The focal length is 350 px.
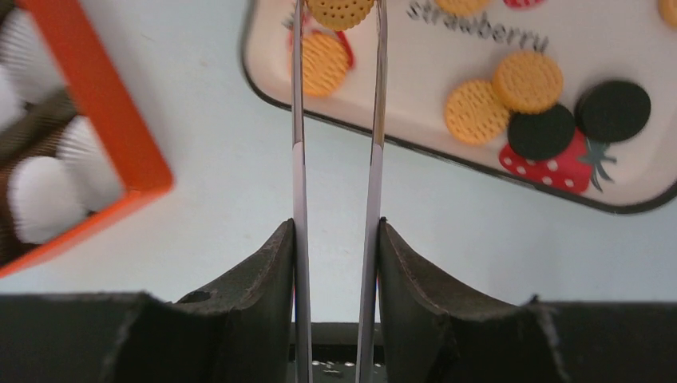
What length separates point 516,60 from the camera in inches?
9.87

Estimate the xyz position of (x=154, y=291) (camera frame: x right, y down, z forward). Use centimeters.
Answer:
(-19.4, 10.4, 35.4)

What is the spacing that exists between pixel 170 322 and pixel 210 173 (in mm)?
302

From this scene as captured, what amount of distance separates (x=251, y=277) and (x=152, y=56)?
0.31 metres

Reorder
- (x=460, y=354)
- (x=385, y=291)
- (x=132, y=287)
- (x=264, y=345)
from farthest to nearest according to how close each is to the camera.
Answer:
(x=132, y=287)
(x=385, y=291)
(x=264, y=345)
(x=460, y=354)

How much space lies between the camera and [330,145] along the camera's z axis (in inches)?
11.79

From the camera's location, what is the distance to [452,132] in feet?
0.88

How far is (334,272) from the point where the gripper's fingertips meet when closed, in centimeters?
17.8

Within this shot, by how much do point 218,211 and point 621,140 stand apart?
335 mm

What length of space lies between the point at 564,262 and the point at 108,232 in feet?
1.42

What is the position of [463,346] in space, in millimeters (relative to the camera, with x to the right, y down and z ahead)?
(17, 22, 48)

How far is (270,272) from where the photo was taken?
0.299 ft

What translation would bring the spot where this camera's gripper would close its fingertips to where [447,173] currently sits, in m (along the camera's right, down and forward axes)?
(0.090, -0.032, 0.138)

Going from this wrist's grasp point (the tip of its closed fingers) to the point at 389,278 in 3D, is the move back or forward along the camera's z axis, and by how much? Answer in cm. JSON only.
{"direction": "back", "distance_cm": 4.3}

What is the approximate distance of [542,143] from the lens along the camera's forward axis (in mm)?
256

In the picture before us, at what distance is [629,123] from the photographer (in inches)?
9.64

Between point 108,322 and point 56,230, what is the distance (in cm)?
41.0

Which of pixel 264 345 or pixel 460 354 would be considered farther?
pixel 264 345

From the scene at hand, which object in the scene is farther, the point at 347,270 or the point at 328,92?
the point at 347,270

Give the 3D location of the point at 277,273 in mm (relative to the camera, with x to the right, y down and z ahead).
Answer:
(-17, 22, 92)

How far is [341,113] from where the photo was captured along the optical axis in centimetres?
29.0

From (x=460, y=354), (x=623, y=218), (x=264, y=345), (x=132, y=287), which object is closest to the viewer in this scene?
(x=460, y=354)

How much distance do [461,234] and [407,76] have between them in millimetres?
140

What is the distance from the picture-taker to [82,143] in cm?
32.7

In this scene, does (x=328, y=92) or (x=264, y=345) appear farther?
(x=328, y=92)

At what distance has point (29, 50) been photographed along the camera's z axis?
1.044 ft

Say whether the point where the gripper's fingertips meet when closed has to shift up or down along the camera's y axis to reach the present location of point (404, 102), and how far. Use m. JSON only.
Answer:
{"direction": "up", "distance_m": 0.090}
